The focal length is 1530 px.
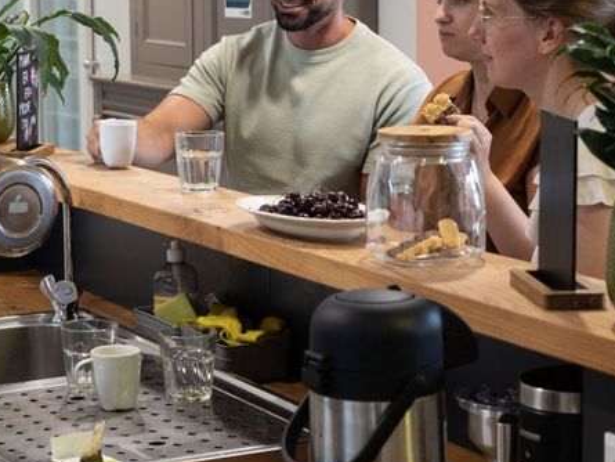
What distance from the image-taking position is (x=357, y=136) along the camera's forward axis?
357cm

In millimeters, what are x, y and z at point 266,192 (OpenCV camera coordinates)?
(-101, -92, 3706)

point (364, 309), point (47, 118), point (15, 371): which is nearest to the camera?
point (364, 309)

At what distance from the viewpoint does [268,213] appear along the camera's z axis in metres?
2.23

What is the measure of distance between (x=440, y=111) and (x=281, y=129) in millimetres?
1358

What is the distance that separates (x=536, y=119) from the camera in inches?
108

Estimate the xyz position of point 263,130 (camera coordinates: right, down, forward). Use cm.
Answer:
(-11, -24, 367)

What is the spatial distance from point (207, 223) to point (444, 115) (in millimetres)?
403

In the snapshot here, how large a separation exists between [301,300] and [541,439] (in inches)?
30.2

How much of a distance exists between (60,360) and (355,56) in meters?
1.21

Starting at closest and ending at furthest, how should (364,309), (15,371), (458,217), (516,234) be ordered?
(364,309), (458,217), (516,234), (15,371)

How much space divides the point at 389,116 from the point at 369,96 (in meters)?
0.07

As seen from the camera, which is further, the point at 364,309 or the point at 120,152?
the point at 120,152

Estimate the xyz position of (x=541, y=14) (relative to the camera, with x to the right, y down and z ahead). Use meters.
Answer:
(0.35, -0.33, 2.32)

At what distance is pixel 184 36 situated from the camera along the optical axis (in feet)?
23.3

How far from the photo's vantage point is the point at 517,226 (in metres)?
2.38

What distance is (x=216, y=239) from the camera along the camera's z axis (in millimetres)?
2369

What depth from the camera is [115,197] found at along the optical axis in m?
2.73

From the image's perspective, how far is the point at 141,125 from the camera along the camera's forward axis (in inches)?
139

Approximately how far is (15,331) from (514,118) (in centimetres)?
100

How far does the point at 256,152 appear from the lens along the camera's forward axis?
3699 mm

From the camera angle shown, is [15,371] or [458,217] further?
[15,371]

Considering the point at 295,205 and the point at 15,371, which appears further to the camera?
the point at 15,371
